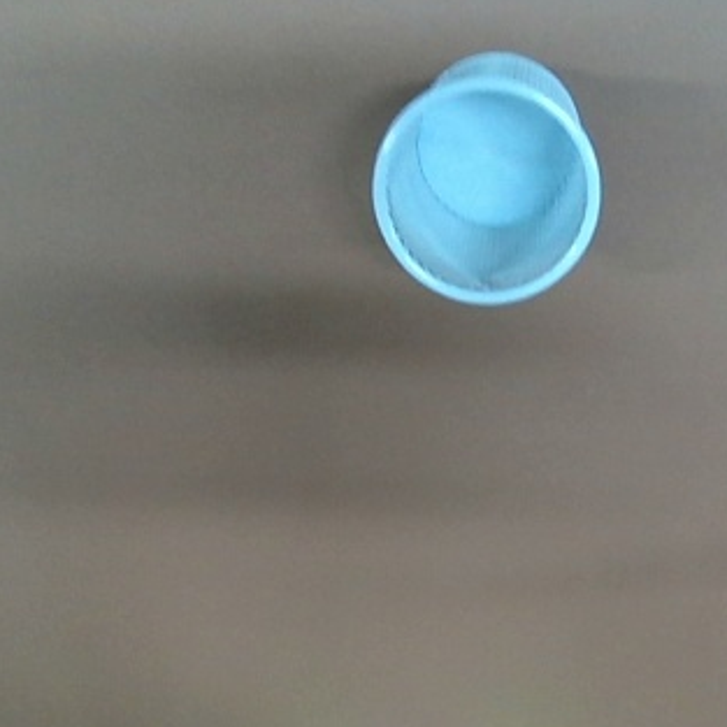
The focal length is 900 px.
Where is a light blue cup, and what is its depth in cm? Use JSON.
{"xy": [488, 170], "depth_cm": 44.0}
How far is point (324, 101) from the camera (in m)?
0.436
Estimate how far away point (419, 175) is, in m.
0.434
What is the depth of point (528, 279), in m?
0.378
